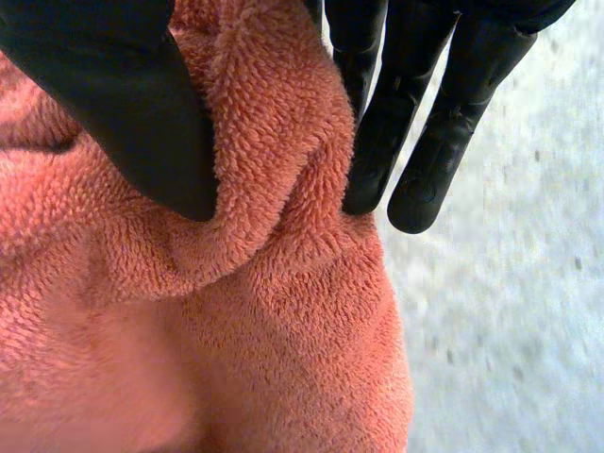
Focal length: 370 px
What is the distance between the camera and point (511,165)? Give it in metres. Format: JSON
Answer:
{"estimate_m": 0.452}
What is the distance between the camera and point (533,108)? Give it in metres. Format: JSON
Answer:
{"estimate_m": 0.457}
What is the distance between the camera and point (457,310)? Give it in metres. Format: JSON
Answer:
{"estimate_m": 0.442}
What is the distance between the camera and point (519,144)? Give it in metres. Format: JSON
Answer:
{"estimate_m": 0.454}
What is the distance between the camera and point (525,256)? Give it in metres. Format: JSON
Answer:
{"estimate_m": 0.436}
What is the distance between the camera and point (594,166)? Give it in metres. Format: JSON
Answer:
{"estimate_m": 0.434}
